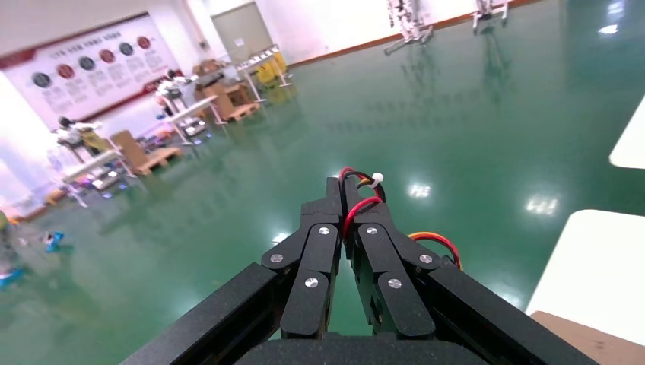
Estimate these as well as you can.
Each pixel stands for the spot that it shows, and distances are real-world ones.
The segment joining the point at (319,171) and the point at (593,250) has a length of 252.7 centimeters.
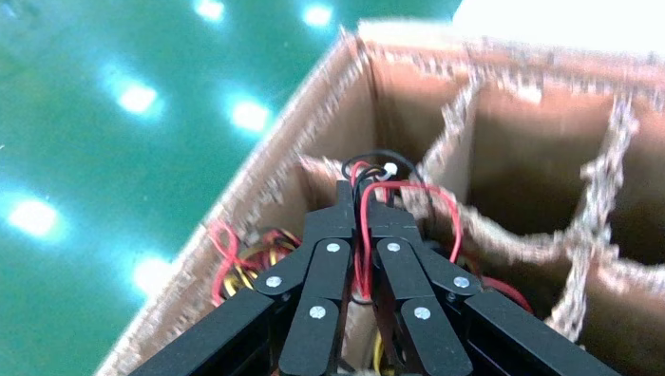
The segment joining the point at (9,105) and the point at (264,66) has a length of 131.0 centimeters.
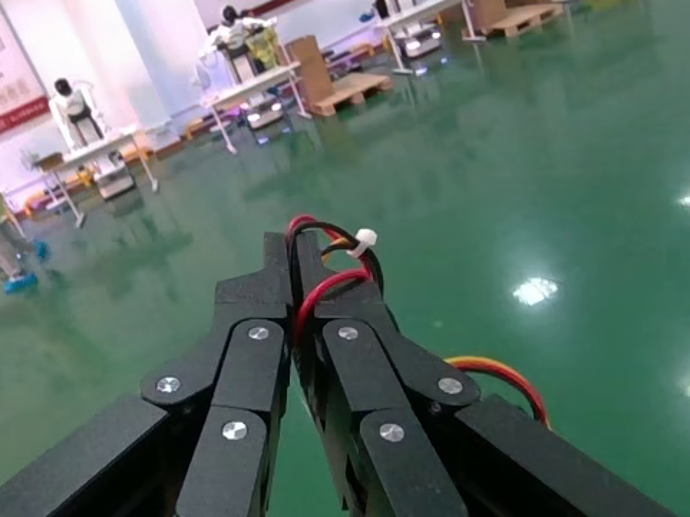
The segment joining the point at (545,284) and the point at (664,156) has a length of 97.3 centimeters.
